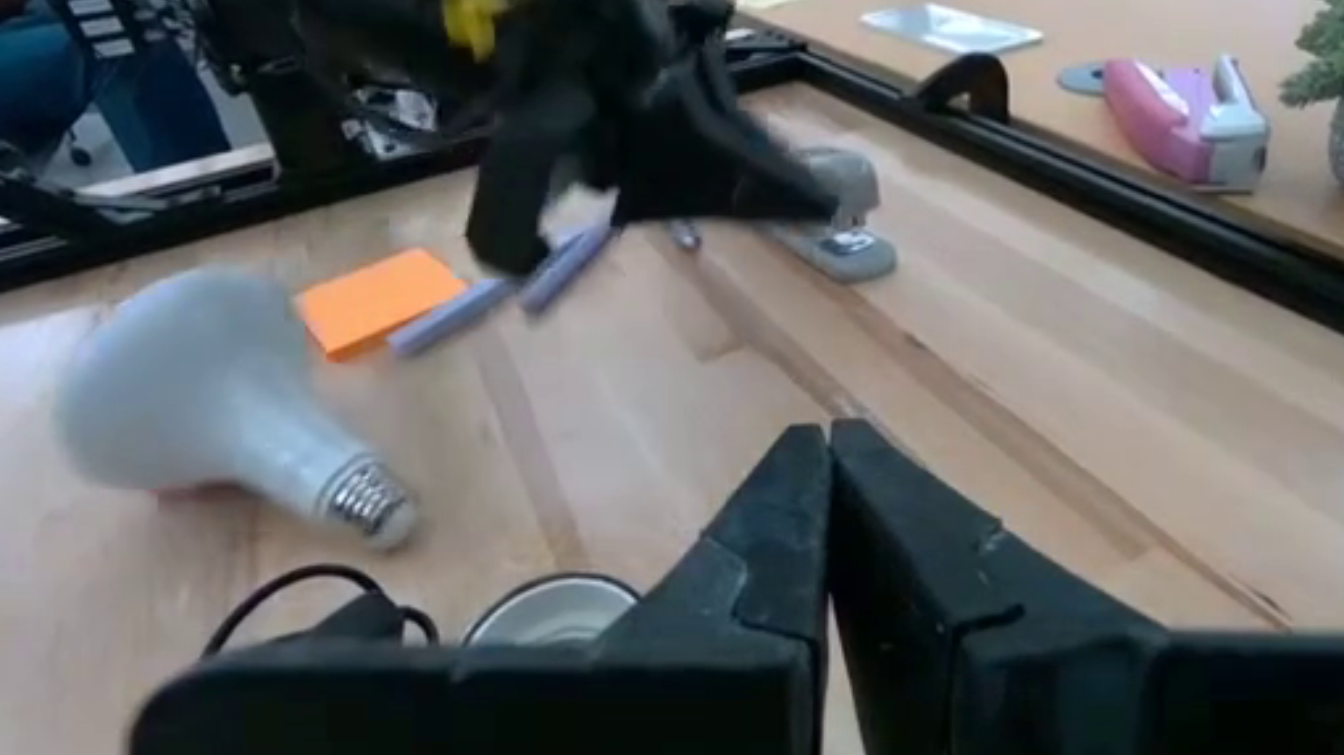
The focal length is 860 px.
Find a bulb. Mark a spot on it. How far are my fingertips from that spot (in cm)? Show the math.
Where the fingertips would meet: at (822, 471), depth ≈ 10.9 cm
Bulb: at (188, 411), depth ≈ 29.9 cm
Ahead = object depth - fingertip depth = 29.9 - 10.9 = 19.0 cm
Right of the fingertips ≈ -20.3 cm
Down from the fingertips ≈ 1.2 cm
Straight-line distance = sqrt(ahead^2 + right^2 + down^2) = sqrt(19.0^2 + (-20.3)^2 + 1.2^2) = 27.8 cm
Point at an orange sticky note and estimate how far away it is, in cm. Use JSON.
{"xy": [364, 303], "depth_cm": 43.4}
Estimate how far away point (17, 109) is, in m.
1.874
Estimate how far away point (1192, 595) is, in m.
0.248
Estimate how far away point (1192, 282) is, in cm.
38.3
